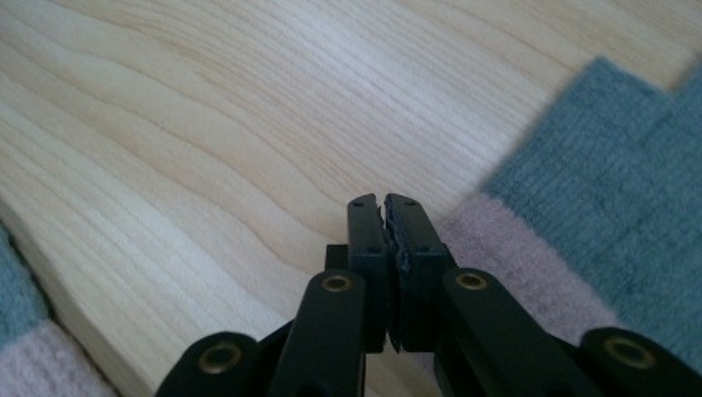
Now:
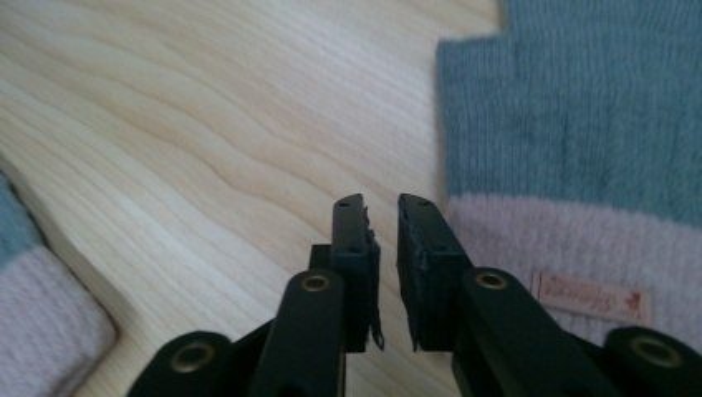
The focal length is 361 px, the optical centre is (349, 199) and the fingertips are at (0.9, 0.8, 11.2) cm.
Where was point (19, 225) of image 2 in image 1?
[21, 294]
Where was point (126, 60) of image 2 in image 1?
[151, 90]
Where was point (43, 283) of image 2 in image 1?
[52, 375]
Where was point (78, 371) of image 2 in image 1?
out of view
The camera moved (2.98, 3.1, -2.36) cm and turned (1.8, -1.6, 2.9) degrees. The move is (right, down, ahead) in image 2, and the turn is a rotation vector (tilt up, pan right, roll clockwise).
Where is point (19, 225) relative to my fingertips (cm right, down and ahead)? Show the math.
Same point in image 1: (21, 294)
Lens distortion: small
With the camera's turn undone = (21, 294) rotated by (-1.8, 1.6, -2.9) degrees = (41, 320)
Disparity in y = 320 - 225 = 95 px
Pixels from centre = 320 - 199 = 121 px
Depth = (focal length · move down - pixels from centre · move ahead) / disparity = (361 · 3.1 - 121 · (-2.36)) / 95 = (1119.1 - (-285.56)) / 95 = 1404.66 / 95 = 14.8 cm
Right of the camera ≈ -13.7 cm
Down from the camera ≈ 1.1 cm
From the fingertips = (right, down, depth) - fingertips = (-13.7, 1.1, 14.8) - (0.9, 0.8, 11.2) = (-14.6, 0.3, 3.6) cm
Between the fingers? no
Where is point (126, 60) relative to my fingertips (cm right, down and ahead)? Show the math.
Same point in image 1: (151, 90)
Lens distortion: small
With the camera's turn undone = (151, 90) rotated by (-1.8, 1.6, -2.9) degrees = (161, 113)
Disparity in y = 113 - 60 = 53 px
Pixels from centre = 113 - 199 = -86 px
Depth = (focal length · move down - pixels from centre · move ahead) / disparity = (361 · 3.1 - (-86) · (-2.36)) / 53 = (1119.1 - 202.96) / 53 = 916.14 / 53 = 17.3 cm
Right of the camera ≈ -10.8 cm
Down from the camera ≈ -6.8 cm
From the fingertips = (right, down, depth) - fingertips = (-10.8, -6.8, 17.3) - (0.9, 0.8, 11.2) = (-11.7, -7.6, 6.1) cm
Between the fingers? no
